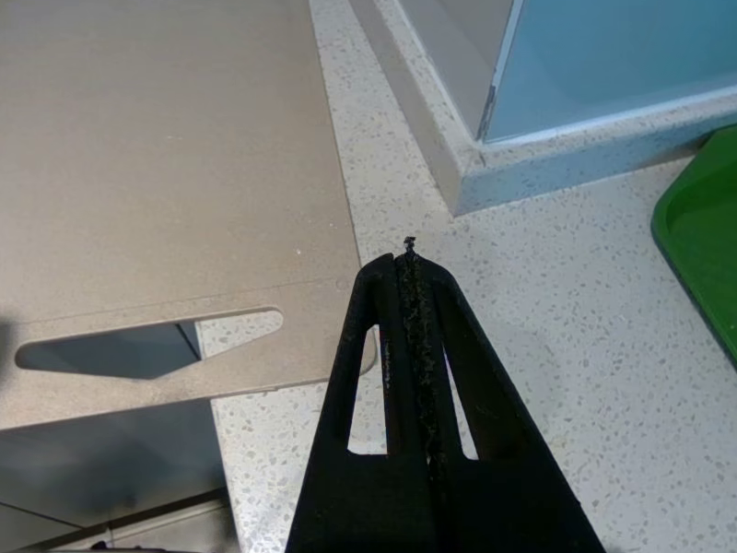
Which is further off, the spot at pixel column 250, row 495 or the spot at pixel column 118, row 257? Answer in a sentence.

The farther one is the spot at pixel column 118, row 257.

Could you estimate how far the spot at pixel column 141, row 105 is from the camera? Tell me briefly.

Maybe 16.0 in.

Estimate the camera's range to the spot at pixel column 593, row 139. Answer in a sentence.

It's roughly 13.7 in from the lens.

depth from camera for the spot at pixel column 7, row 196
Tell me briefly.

14.6 in.

